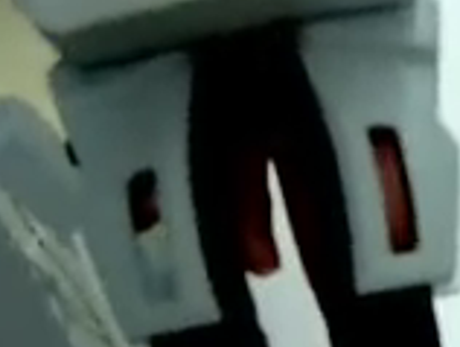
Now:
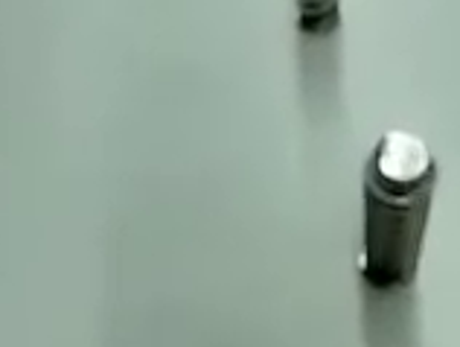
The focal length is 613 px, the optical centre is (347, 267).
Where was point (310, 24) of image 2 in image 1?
out of view
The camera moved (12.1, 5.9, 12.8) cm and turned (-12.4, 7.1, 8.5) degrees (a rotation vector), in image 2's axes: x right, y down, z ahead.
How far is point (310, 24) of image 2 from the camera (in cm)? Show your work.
In image 1: out of view, so can't triangulate
Depth ≈ 21.1 cm
